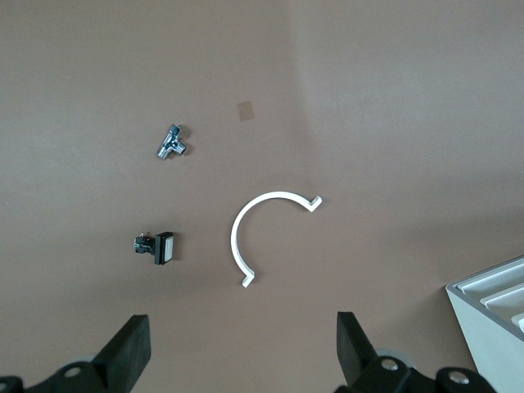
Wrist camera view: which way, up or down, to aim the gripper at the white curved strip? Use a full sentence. Judging by the wrist camera, the tool tip reaches alignment with the white curved strip by moving up.
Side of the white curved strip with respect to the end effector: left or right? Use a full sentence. The side of the gripper that the white curved strip is on is the right.
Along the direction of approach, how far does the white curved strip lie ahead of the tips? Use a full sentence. The white curved strip lies ahead of the gripper tips, along the gripper axis, by 36.6cm.
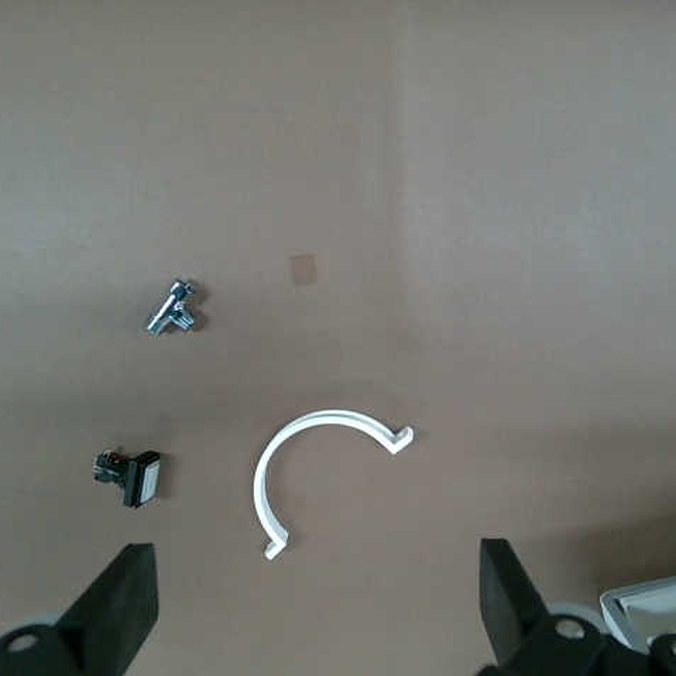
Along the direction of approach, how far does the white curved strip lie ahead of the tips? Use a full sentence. The white curved strip lies ahead of the gripper tips, along the gripper axis, by 38.3cm.
